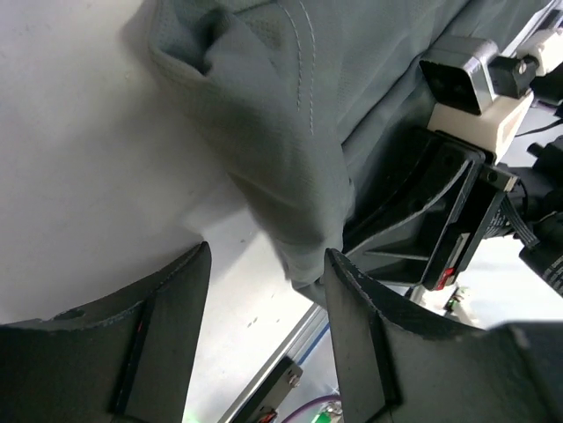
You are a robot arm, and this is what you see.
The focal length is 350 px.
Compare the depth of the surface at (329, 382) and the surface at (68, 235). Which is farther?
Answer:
surface at (329, 382)
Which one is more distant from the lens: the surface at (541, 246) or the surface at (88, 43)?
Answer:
surface at (541, 246)
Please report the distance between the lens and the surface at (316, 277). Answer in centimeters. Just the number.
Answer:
21.0
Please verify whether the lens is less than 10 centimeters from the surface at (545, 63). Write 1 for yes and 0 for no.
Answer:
0
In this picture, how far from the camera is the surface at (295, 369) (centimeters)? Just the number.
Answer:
33.7
